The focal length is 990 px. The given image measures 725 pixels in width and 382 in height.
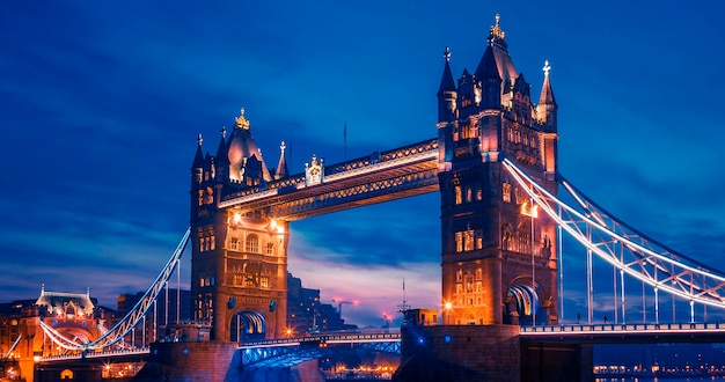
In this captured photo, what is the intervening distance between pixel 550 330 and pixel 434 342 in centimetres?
926

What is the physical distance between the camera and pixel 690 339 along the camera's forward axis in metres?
70.2

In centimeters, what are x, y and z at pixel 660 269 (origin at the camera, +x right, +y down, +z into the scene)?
(2289, 600, 7612)

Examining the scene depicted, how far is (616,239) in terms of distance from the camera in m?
77.8

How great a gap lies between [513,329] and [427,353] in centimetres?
715

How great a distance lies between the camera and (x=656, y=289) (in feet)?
242

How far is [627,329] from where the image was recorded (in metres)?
72.1

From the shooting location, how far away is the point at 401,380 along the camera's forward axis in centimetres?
7962

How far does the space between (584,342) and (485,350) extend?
7674 mm

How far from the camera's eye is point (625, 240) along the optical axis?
7738 cm

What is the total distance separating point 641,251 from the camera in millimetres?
78625

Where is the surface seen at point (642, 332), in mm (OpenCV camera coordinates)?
(19984, 10137, 70875)

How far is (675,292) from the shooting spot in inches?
2872

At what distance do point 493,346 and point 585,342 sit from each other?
714 centimetres

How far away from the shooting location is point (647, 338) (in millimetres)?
71750

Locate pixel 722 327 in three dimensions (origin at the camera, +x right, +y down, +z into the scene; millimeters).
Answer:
(24335, 9209, 67125)

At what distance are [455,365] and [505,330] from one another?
4.86 metres

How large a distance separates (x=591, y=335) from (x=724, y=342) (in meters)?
9.82
